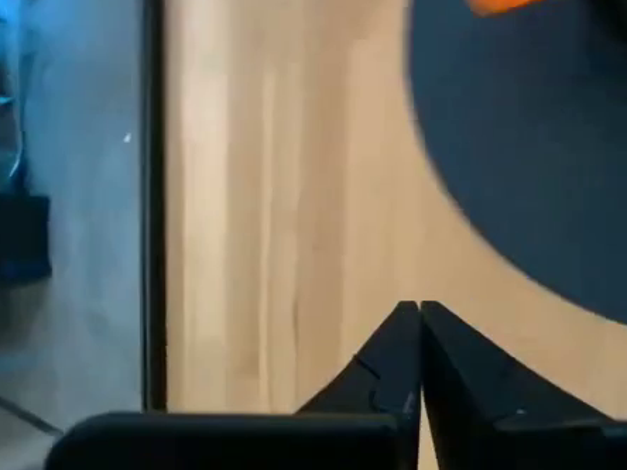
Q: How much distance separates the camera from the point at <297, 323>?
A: roughly 41.2 cm
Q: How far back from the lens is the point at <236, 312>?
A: roughly 46.1 cm
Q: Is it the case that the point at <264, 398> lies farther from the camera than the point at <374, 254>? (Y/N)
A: Y
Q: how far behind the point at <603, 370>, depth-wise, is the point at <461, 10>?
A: roughly 6.1 cm
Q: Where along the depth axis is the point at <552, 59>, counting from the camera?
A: roughly 27.6 cm
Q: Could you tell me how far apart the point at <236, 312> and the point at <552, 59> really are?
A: roughly 34.7 cm
